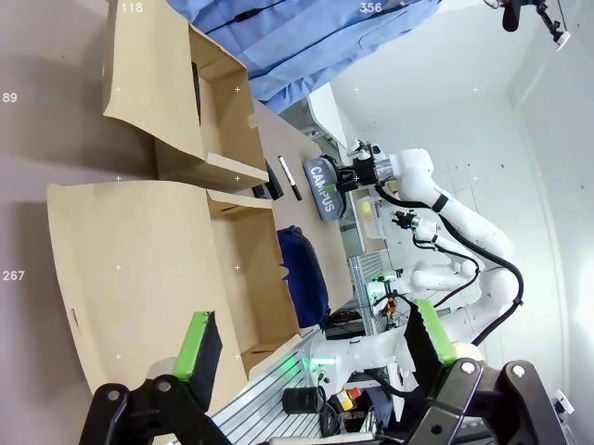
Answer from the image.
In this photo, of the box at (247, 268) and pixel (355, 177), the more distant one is pixel (355, 177).
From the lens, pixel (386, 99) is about 2.896 m away.
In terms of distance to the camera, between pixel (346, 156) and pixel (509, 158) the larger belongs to pixel (509, 158).
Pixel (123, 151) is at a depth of 0.386 m.
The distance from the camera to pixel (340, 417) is 1.068 m.
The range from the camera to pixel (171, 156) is 0.422 m.
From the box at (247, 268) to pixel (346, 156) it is 1.669 m.
